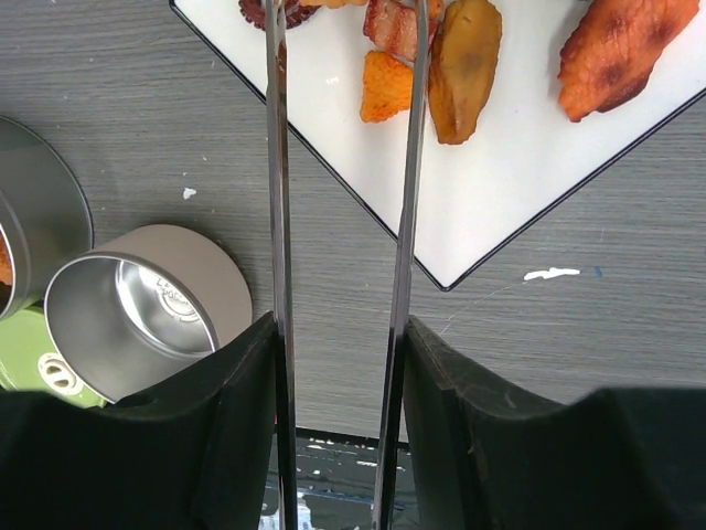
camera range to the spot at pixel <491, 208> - 234 millimetres
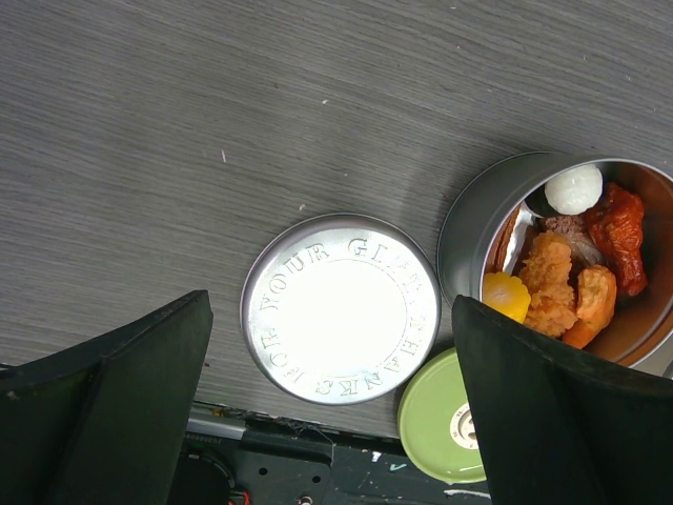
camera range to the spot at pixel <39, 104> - 228 millimetres
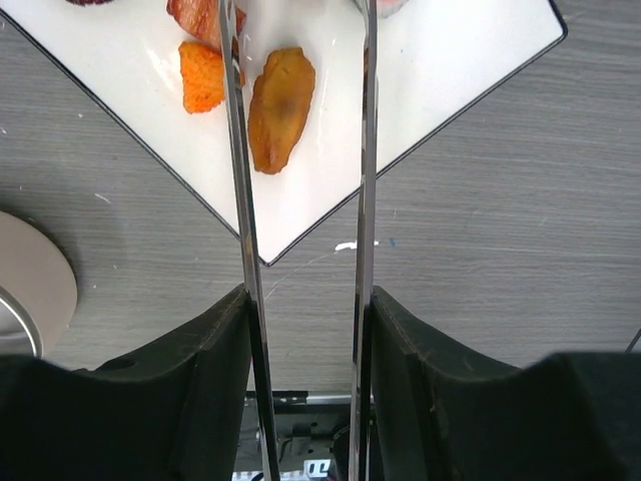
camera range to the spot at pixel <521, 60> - 211 millimetres
